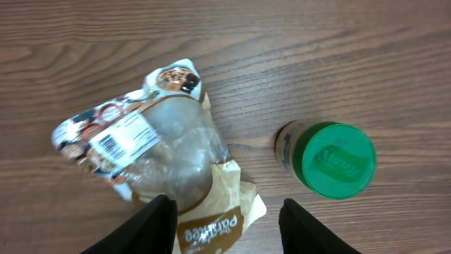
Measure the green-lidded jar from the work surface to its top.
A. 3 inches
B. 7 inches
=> A
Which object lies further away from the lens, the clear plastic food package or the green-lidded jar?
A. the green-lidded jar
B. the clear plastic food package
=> B
